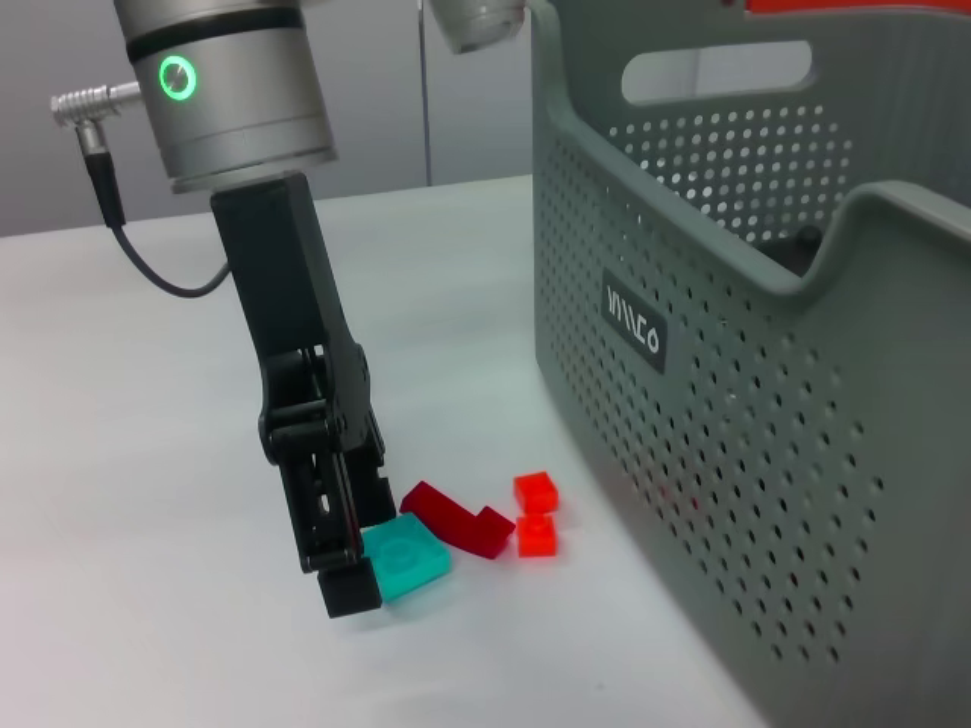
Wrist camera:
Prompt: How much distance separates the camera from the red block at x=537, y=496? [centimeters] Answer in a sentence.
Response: The range from the camera to the red block at x=537, y=496 is 40.0 cm.

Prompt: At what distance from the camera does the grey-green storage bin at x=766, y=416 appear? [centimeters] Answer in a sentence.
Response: The z-distance from the camera to the grey-green storage bin at x=766, y=416 is 26.7 cm.

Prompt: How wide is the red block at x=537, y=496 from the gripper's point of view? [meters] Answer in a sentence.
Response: Side to side, the width of the red block at x=537, y=496 is about 0.019 m.

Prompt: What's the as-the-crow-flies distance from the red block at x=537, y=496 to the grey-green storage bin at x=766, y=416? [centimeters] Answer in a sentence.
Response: Between the red block at x=537, y=496 and the grey-green storage bin at x=766, y=416, the distance is 15.2 cm.

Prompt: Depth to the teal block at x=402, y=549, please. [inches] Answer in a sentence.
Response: In this image, the depth of the teal block at x=402, y=549 is roughly 14.7 in.

